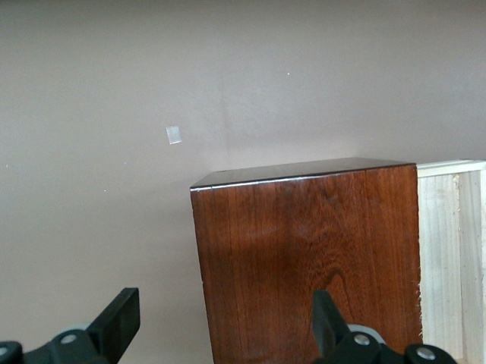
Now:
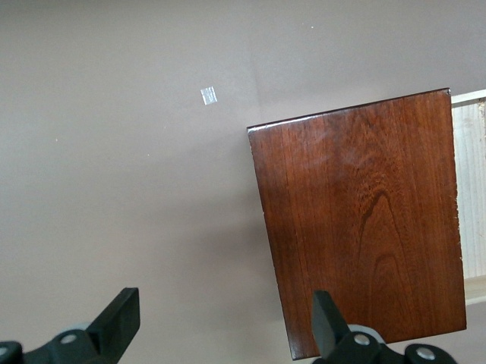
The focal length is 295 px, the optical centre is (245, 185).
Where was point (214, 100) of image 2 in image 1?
[179, 140]
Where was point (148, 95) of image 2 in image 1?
[110, 128]
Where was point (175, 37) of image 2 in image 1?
[143, 71]
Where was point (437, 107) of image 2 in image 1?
[402, 183]
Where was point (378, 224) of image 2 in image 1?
hidden
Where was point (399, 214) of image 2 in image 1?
[355, 296]
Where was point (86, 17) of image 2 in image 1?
[51, 42]
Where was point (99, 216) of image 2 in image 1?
[45, 251]
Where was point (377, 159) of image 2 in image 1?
[333, 235]
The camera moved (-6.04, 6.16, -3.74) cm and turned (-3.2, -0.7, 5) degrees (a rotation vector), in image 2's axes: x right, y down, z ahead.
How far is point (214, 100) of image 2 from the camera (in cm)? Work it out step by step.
In image 1: (179, 140)
Lens distortion: small
With the camera's turn undone = (179, 140) rotated by (3.2, 0.7, -5) degrees = (178, 129)
Parallax in x = 178 - 214 = -36 px
Pixels from centre = 178 - 245 = -67 px
Depth = (focal length * move right - pixels from centre * move ahead) / parallax = (295 * (-6.04) - (-67) * (-3.74)) / (-36) = (-1781.8 - 250.58) / (-36) = -2032.38 / (-36) = 56.5 cm
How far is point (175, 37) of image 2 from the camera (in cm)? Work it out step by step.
In image 1: (143, 71)
Lens distortion: small
With the camera's turn undone = (143, 71) rotated by (3.2, 0.7, -5) degrees = (134, 62)
Parallax in x = 134 - 175 = -41 px
Pixels from centre = 134 - 245 = -111 px
Depth = (focal length * move right - pixels from centre * move ahead) / parallax = (295 * (-6.04) - (-111) * (-3.74)) / (-41) = (-1781.8 - 415.14) / (-41) = -2196.94 / (-41) = 53.6 cm
